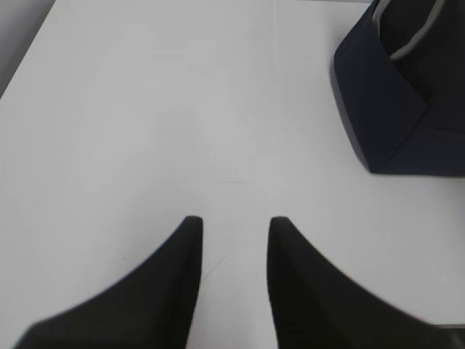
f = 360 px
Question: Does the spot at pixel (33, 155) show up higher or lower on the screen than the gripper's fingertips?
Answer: higher

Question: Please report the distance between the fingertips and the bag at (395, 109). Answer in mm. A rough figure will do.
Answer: 332 mm

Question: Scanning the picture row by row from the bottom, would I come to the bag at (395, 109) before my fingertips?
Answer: no

